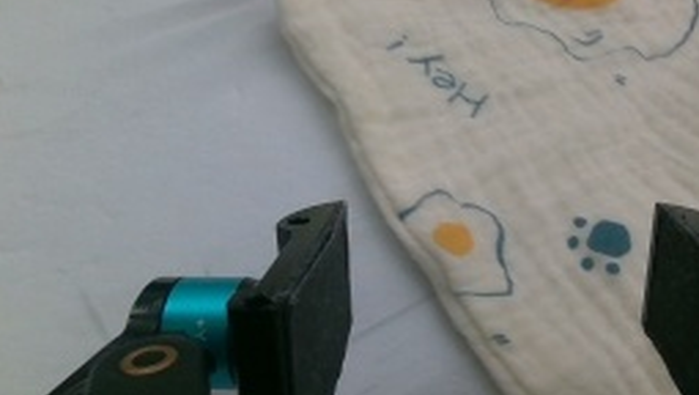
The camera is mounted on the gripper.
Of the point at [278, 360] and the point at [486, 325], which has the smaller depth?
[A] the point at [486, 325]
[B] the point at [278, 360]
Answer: B
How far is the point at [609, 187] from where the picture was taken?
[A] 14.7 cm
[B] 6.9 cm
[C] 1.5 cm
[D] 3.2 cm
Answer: A
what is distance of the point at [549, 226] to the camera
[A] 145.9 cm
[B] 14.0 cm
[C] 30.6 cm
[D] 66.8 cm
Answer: B
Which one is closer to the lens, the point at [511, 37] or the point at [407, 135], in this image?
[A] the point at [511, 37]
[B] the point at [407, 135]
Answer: B
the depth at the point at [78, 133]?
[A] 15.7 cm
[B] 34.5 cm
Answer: A
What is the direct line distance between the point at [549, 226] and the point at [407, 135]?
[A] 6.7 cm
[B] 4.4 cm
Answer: B
